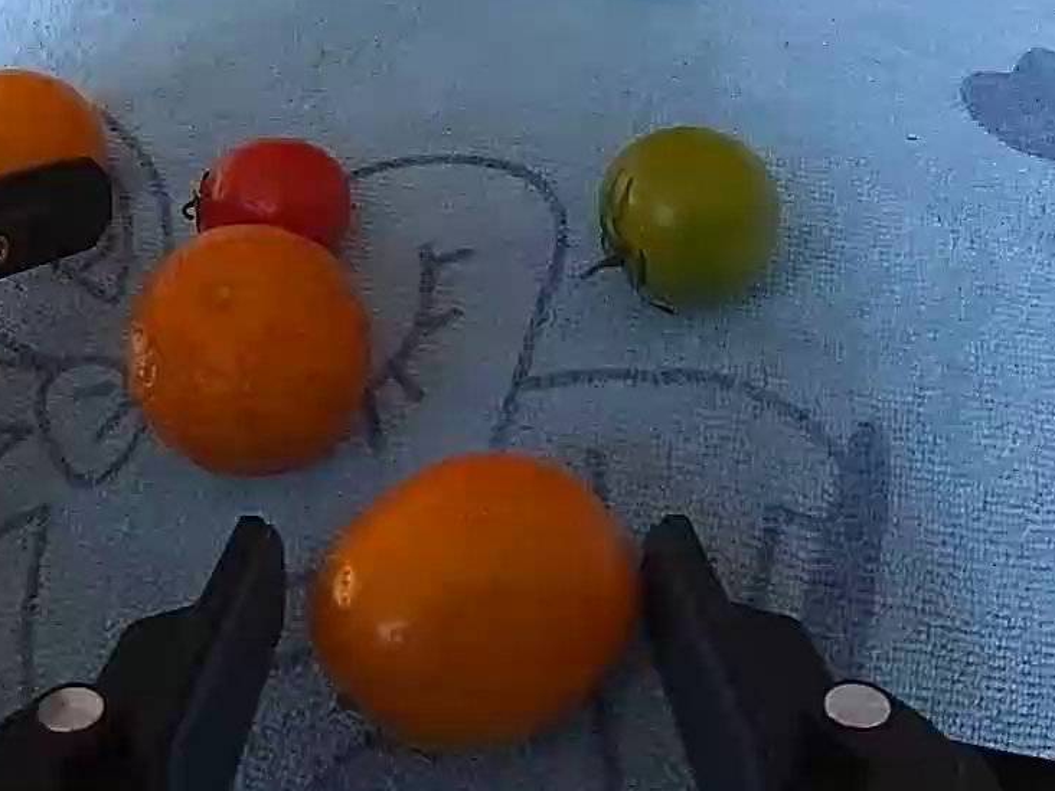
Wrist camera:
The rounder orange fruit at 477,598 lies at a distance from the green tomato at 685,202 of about 3 inches.
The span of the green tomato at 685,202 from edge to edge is 1 inch.
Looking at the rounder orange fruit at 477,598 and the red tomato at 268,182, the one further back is the red tomato.
